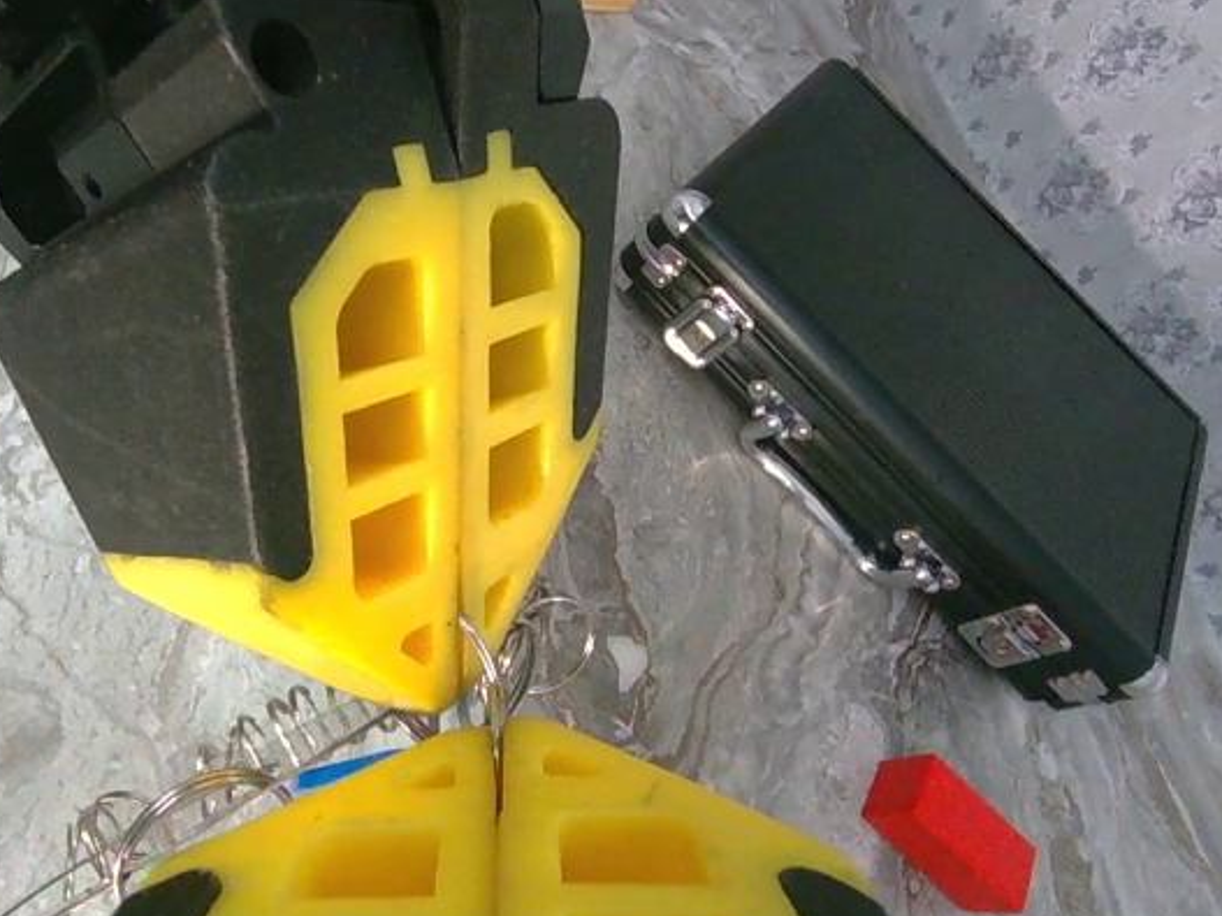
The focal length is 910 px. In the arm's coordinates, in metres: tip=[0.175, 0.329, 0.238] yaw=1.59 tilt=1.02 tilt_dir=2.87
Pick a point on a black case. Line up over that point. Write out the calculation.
Black case: pixel (1002, 467)
Where the gripper would land: (189, 879)
Offset right in the picture ≈ 0.313 m
Offset up in the picture ≈ 0.161 m
Picture right, in the arm's axes = (cos(yaw), sin(yaw)) = (cos(1.59), sin(1.59)) = (-0.019, 1.000)
Picture up, in the arm's axes = (-sin(yaw), cos(yaw)) = (-1.000, -0.019)
Move = offset right × picture right + offset up × picture up = 0.313 × (-0.019, 1.000) + 0.161 × (-1.000, -0.019) = (-0.167, 0.310) m
Target = tip + move = (0.175, 0.329) + (-0.167, 0.310) = (0.008, 0.639) m
Length of the move = √((-0.167)² + 0.310²) = 0.352 m
Lined up before the move (within 0.02 m)? 0.352 ≥ 0.02, so no
